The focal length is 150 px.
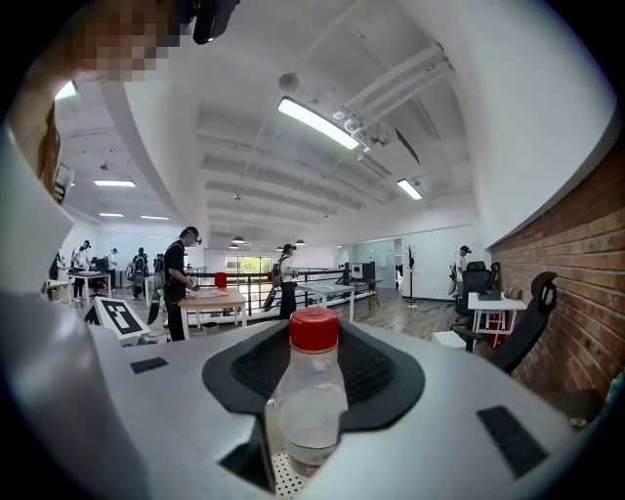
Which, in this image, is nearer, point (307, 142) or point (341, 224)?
point (307, 142)

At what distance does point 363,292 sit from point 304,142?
5.017m

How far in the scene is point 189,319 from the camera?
7.062 ft

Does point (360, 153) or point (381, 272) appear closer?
point (360, 153)

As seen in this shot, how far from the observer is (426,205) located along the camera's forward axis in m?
3.848

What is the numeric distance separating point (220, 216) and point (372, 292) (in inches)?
267.13

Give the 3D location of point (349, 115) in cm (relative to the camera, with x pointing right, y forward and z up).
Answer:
(37.8, 126.8, 146.5)

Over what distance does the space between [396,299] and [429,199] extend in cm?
333.5

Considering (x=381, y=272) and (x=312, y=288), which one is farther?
(x=381, y=272)

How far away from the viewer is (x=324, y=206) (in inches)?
235.94

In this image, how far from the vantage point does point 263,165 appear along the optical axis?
3.341 metres

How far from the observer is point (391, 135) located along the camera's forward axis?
1.586 meters

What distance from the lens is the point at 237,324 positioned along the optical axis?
2.535 metres

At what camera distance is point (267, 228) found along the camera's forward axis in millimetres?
6223

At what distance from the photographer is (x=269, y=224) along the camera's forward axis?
619.7 cm

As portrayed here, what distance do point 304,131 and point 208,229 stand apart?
557.1 cm

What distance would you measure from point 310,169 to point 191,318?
13.457 ft

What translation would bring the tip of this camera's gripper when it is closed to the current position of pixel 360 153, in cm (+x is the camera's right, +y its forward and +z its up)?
(71.4, 186.9, 151.6)

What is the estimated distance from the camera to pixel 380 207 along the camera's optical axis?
16.984 ft

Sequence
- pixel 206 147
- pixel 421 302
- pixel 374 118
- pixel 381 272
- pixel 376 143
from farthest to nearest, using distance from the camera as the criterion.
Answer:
pixel 381 272 > pixel 421 302 > pixel 206 147 > pixel 376 143 > pixel 374 118

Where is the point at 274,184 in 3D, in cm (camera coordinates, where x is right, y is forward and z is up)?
(-112.6, 390.1, 184.6)

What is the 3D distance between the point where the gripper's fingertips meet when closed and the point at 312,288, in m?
2.657

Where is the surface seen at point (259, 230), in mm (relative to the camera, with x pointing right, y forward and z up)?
(-2401, 6133, 789)

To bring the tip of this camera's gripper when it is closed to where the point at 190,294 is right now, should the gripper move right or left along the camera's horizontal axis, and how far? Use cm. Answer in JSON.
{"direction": "left", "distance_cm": 170.8}

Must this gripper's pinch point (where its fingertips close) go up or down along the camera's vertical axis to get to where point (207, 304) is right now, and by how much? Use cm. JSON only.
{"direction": "down", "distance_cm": 56.6}

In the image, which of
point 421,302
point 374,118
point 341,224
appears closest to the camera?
point 374,118

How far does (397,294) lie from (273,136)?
5859 millimetres
